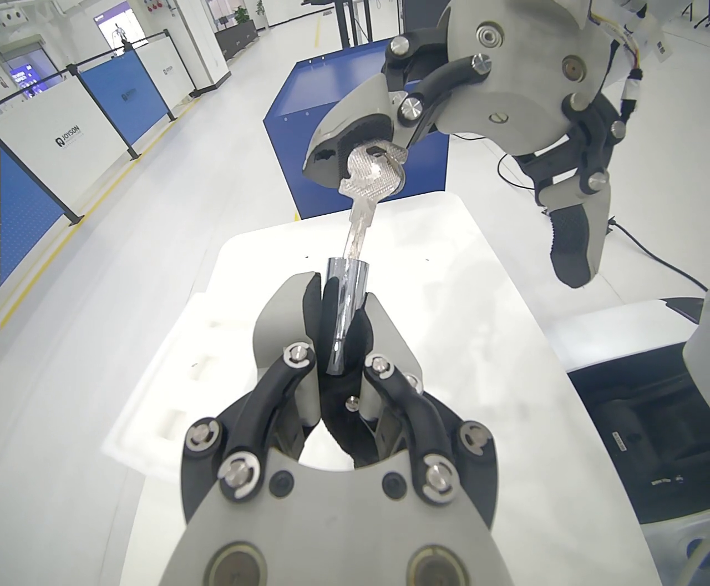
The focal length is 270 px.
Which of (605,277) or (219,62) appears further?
(219,62)

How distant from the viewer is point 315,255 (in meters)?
0.586

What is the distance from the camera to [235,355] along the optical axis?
1.404 ft

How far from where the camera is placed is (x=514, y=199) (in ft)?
4.818

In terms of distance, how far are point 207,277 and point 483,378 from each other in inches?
62.89

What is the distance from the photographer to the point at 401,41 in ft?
0.356

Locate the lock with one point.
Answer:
[346, 311]

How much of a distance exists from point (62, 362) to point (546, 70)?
86.88 inches

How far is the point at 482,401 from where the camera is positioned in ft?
1.110

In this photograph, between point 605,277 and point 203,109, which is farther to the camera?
point 203,109

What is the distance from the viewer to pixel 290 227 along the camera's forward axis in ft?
2.216

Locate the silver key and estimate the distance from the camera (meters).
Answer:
[371, 178], 0.119 meters

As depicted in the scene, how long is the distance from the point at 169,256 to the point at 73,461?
127.7cm

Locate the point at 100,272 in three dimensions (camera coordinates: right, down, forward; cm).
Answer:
(-181.4, -20.0, 192.2)

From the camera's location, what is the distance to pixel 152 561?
297 millimetres

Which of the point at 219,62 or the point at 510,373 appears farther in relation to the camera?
the point at 219,62

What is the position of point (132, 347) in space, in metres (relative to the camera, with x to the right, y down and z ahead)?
(-1.104, 0.261, 1.373)

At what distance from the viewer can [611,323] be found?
61.3 centimetres

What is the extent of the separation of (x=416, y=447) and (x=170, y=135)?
5.181m
